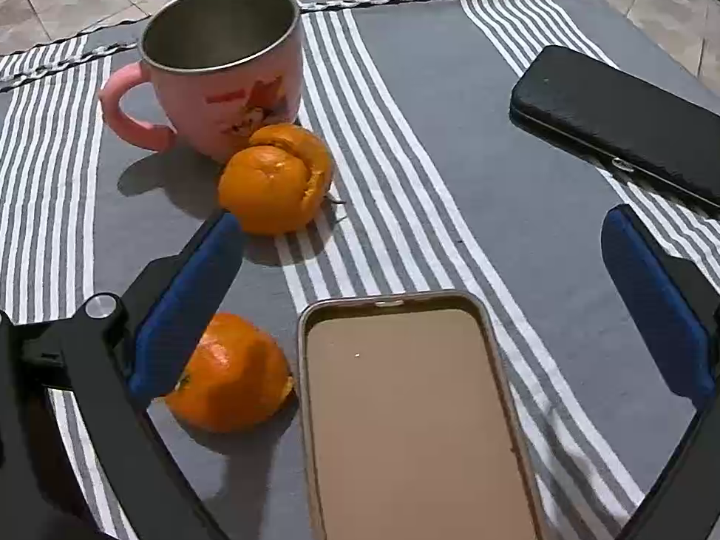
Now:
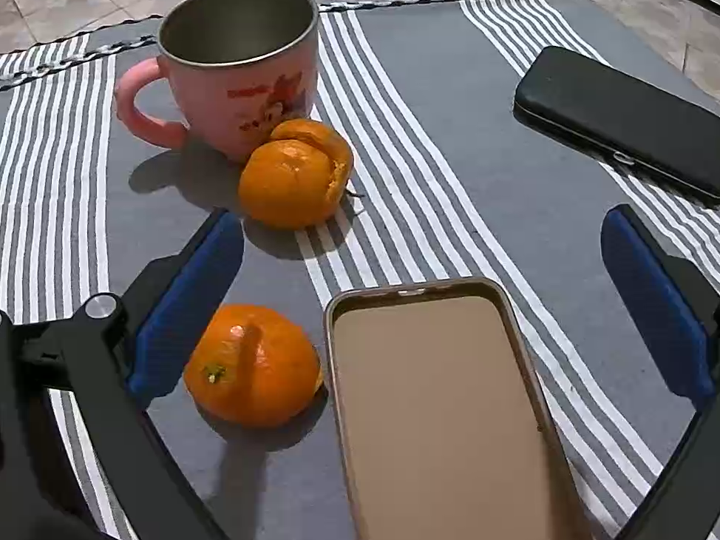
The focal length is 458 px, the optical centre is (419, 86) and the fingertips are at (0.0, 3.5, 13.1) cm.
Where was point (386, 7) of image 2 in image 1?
[383, 5]
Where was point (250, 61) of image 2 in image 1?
[227, 67]
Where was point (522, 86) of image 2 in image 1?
[519, 87]
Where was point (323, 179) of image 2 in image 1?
[299, 186]
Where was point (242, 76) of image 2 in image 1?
[219, 81]
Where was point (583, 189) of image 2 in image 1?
[578, 196]
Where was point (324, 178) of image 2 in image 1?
[300, 185]
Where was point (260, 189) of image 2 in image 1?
[237, 195]
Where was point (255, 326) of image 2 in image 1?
[222, 334]
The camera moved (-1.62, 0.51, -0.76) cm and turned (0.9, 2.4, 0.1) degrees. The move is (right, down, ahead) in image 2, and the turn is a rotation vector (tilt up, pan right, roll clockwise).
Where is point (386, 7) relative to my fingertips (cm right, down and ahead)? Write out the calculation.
Same point in image 1: (383, 5)
Lens distortion: small
Corrected for the turn = (383, 5) rotated by (-0.9, -2.4, -0.1) degrees = (364, 12)
Parallax in x = 364 - 386 = -22 px
Pixels from centre = 364 - 419 = -55 px
Depth = (focal length * move right - pixels from centre * move ahead) / parallax = (458 * (-1.62) - (-55) * (-0.76)) / (-22) = (-741.96 - 41.8) / (-22) = -783.76 / (-22) = 35.6 cm
Right of the camera = (x - centre x) * depth / focal length = (386 - 419) * 35.6 / 458 = -2.6 cm
Down from the camera = (y - centre y) * depth / focal length = (7 - 86) * 35.6 / 458 = -6.1 cm
From the fingertips = (right, down, depth) - fingertips = (-2.6, -6.1, 35.6) - (0.0, 3.5, 13.1) = (-2.6, -9.6, 22.5) cm
Between the fingers? no
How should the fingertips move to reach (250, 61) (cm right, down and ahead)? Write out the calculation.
Same point in image 1: (227, 67)
Lens distortion: too large to triangulate
Depth by eye ≈ 17.7 cm
Right of the camera ≈ -6.8 cm
Down from the camera ≈ -1.0 cm
From the fingertips = (right, down, depth) - fingertips = (-6.8, -1.0, 17.7) - (0.0, 3.5, 13.1) = (-6.8, -4.5, 4.6) cm
Between the fingers? no
